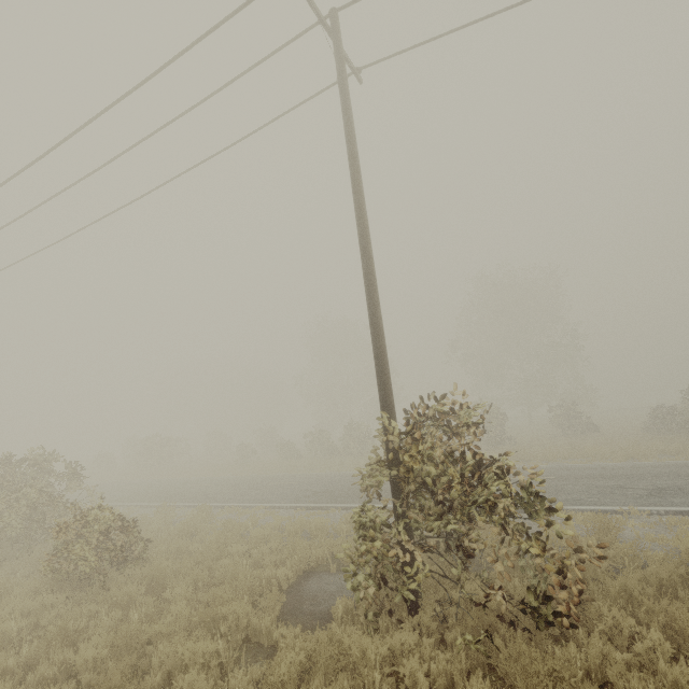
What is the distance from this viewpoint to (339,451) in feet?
91.7

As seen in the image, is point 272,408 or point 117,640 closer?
point 117,640

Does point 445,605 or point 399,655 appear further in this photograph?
point 445,605

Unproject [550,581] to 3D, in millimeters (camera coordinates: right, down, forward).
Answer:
(3563, 4102, 5953)

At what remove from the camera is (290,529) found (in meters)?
10.3

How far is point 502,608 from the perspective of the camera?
14.4 ft

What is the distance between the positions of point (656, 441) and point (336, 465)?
60.4 ft

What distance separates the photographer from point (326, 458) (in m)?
27.3

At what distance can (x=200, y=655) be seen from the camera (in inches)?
190

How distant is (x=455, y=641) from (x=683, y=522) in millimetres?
7303

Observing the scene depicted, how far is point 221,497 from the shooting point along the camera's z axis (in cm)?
1628

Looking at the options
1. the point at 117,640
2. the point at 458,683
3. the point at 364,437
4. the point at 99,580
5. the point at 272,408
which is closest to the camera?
the point at 458,683

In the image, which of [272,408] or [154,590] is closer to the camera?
[154,590]

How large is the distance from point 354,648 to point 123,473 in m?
34.9

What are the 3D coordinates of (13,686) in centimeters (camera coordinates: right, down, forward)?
(-474, 489, 493)

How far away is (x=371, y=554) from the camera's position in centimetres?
567

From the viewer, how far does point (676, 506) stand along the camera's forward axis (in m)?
9.07

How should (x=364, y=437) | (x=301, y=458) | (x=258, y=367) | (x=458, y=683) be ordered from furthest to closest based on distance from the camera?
(x=258, y=367) > (x=301, y=458) > (x=364, y=437) > (x=458, y=683)
